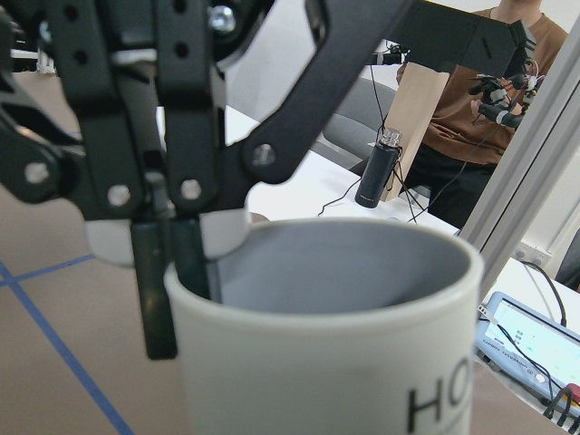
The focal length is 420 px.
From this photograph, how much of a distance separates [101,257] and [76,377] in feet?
1.140

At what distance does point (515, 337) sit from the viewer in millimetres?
801

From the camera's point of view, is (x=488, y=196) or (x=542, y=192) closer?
(x=542, y=192)

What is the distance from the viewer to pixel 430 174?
5.145 ft

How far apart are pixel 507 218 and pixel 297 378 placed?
1.490ft

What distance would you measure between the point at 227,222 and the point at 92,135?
52mm

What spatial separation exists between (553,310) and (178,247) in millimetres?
1094

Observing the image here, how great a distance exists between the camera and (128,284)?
0.552 metres

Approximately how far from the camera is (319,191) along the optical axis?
48.54 inches

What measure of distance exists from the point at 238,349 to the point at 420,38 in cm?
118.0

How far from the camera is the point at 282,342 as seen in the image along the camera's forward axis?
0.102 meters

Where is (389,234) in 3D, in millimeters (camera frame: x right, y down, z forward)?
(39, 7, 166)

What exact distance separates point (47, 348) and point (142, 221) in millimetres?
390

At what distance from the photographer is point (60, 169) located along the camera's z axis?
136 mm

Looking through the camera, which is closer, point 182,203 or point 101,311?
point 182,203

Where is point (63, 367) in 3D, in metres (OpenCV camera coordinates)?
(-0.232, 0.154, 0.426)

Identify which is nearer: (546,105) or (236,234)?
(236,234)

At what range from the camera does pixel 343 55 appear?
123 mm

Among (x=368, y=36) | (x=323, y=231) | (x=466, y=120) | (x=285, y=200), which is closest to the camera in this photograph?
(x=368, y=36)

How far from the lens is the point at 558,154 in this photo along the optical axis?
43.8 centimetres

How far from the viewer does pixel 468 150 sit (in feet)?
4.860

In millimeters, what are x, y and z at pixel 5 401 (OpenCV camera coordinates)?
(-262, 170, 382)

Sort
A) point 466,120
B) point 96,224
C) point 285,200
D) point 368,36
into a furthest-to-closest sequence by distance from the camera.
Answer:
point 466,120
point 285,200
point 96,224
point 368,36
